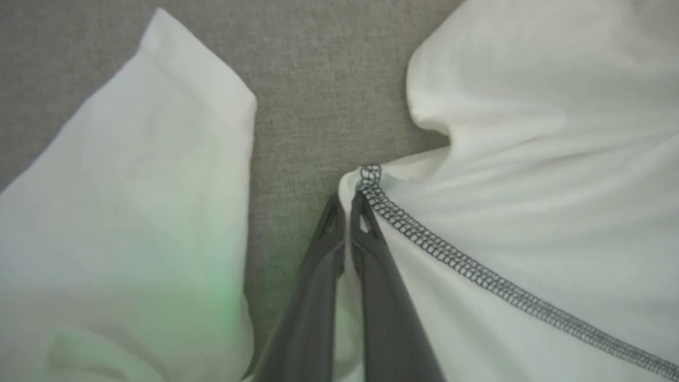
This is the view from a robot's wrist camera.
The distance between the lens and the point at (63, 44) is 11cm.
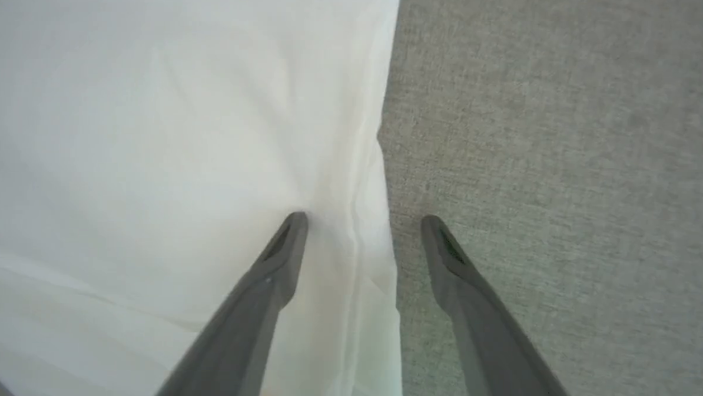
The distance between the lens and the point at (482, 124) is 9cm.
